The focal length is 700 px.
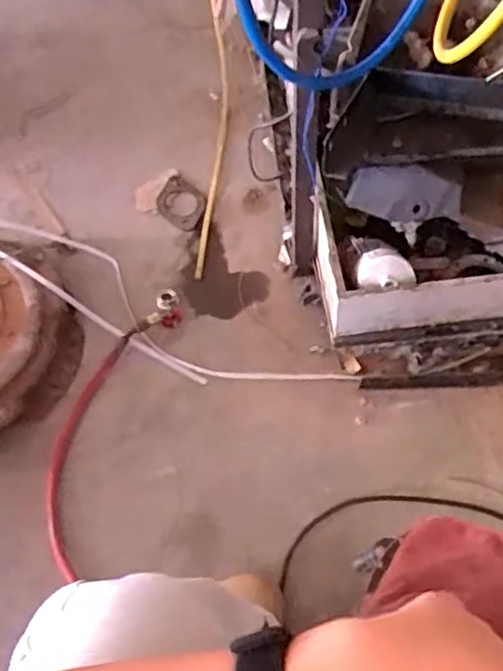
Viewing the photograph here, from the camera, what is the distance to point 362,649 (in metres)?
0.295

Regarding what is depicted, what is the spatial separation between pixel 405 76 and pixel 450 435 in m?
0.500

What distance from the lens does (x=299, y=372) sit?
993 millimetres

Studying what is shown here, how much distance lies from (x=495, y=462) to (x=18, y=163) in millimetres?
886

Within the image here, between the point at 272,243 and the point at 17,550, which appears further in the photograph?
the point at 272,243

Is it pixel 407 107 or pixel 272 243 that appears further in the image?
pixel 272 243

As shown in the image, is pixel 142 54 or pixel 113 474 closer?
pixel 113 474

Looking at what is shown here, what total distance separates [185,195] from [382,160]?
413mm

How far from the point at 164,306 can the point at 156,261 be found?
14.2 cm

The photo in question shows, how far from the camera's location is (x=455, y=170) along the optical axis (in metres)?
0.882

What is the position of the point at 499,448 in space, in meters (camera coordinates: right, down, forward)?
(0.323, 0.146, 0.919)

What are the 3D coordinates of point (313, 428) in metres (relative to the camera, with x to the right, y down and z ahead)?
(0.083, 0.122, 0.951)

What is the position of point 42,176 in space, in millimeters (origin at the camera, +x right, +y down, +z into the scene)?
(-350, -268, 1179)

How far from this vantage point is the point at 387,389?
0.974m

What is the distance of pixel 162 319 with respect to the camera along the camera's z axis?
102.1cm

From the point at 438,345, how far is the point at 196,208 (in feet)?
1.481

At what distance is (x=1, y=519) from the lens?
91.9cm

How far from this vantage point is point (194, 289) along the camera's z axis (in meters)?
1.083

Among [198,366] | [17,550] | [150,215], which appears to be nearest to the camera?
[17,550]

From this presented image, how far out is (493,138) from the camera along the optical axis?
95.4 centimetres

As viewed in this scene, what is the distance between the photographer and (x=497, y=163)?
0.906m

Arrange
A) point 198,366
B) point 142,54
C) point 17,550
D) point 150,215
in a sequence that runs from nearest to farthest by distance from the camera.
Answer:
point 17,550 < point 198,366 < point 150,215 < point 142,54

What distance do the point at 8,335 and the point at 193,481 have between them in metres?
0.312
